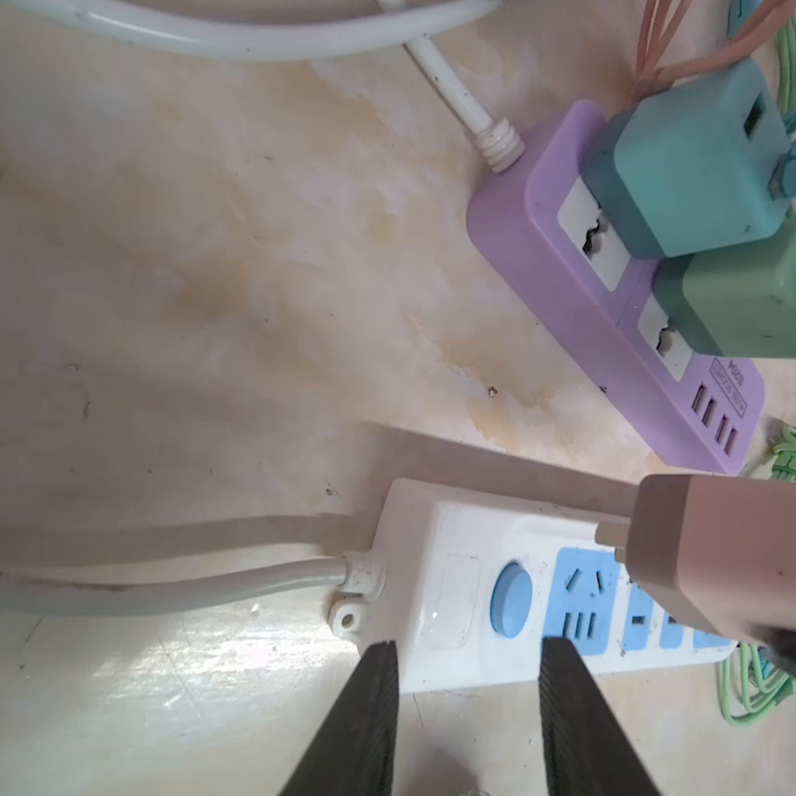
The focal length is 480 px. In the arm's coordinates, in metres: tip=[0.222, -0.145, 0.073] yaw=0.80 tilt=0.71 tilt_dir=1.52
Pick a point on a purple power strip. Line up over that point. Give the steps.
Purple power strip: pixel (696, 417)
Where the gripper would land: (359, 582)
Error right in the image ≈ 0.137 m
Error up in the image ≈ 0.040 m
Image right, in the arm's axes = (cos(yaw), sin(yaw)) = (cos(0.80), sin(0.80)) = (0.697, 0.717)
Image up, in the arm's axes = (-sin(yaw), cos(yaw)) = (-0.717, 0.697)
Move = error right * image right + error up * image up = 0.137 * (0.697, 0.717) + 0.040 * (-0.717, 0.697) = (0.067, 0.126) m
Goal = tip + move = (0.222, -0.145) + (0.067, 0.126) = (0.289, -0.019) m
Distance to move = sqrt(0.067^2 + 0.126^2) = 0.143 m
Lined up already (within 0.02 m)? 0.143 >= 0.02, so no
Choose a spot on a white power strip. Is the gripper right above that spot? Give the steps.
White power strip: pixel (450, 534)
Where the gripper would land: (359, 582)
Error right in the image ≈ 0.020 m
Error up in the image ≈ 0.014 m
Image right, in the arm's axes = (cos(yaw), sin(yaw)) = (cos(0.80), sin(0.80)) = (0.697, 0.717)
Image up, in the arm's axes = (-sin(yaw), cos(yaw)) = (-0.717, 0.697)
Move = error right * image right + error up * image up = 0.020 * (0.697, 0.717) + 0.014 * (-0.717, 0.697) = (0.004, 0.024) m
Goal = tip + move = (0.222, -0.145) + (0.004, 0.024) = (0.226, -0.121) m
Distance to move = sqrt(0.004^2 + 0.024^2) = 0.024 m
Lined up (within 0.02 m)? 0.024 >= 0.02, so no
